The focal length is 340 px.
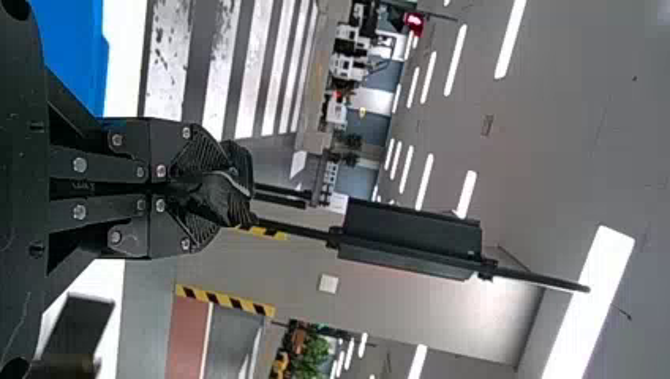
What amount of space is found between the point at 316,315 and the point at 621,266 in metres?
1.871

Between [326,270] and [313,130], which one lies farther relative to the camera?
[313,130]

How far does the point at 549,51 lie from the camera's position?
119.91 inches

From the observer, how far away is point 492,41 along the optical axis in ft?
14.661

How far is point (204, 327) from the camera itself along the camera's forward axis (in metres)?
2.753

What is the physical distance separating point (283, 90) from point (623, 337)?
13.718ft

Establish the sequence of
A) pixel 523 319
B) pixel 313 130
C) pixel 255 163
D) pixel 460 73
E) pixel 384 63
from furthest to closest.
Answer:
pixel 384 63, pixel 313 130, pixel 460 73, pixel 255 163, pixel 523 319

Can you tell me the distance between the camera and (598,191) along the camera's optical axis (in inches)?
83.06

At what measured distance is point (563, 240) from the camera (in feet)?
7.648

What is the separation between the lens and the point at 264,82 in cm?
370.4

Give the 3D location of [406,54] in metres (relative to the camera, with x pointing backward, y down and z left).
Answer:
(-9.311, -3.642, -1.939)

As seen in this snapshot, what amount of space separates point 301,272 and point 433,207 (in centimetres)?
343.7

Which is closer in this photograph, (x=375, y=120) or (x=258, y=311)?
(x=258, y=311)

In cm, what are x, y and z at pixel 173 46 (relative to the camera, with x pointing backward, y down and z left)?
(-186.7, -77.7, 89.5)

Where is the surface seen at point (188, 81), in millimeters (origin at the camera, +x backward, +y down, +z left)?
(-2130, -667, 919)

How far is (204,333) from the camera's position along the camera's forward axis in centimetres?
276.0

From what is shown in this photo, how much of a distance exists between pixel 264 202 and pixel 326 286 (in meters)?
0.777

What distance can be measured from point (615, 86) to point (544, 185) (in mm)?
835

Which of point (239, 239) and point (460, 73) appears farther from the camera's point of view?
point (460, 73)

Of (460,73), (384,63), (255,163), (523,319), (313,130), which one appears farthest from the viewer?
(384,63)

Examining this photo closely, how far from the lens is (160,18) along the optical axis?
1.710 m

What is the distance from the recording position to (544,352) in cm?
222.4

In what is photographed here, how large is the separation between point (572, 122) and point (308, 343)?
21.636ft
